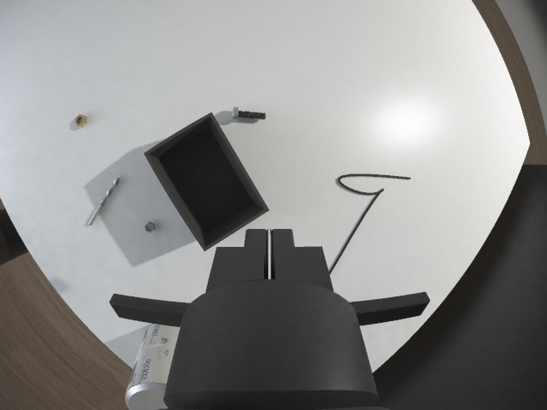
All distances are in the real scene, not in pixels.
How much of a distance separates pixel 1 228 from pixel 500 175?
0.978m

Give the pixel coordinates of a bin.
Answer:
(206, 181)

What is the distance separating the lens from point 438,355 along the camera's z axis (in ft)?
1.144

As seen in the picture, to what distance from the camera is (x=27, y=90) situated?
6.69 inches

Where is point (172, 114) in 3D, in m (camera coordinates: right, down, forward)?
(-0.105, -0.094, 0.229)

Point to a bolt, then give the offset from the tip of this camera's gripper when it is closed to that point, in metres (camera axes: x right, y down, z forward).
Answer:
[246, 114], offset (-0.025, -0.109, 0.108)

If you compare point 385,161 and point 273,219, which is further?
point 385,161

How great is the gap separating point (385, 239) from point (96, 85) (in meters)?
0.412

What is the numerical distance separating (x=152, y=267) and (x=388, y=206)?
303mm

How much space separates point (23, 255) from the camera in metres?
0.706

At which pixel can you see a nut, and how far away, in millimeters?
(147, 229), 231 millimeters

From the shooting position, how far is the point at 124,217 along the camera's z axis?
226 mm

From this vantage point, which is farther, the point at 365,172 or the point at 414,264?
the point at 414,264

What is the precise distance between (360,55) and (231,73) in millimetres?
178

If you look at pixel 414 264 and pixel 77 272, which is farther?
pixel 414 264

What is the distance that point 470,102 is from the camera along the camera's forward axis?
1.149 feet

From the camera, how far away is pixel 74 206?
0.208 meters

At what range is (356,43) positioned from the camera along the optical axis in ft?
0.898

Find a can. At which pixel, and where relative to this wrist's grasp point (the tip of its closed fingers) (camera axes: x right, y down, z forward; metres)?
(152, 368), offset (-0.103, 0.126, 0.032)

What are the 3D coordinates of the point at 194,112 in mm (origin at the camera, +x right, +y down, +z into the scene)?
(-83, -97, 234)

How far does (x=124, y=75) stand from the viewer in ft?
0.683
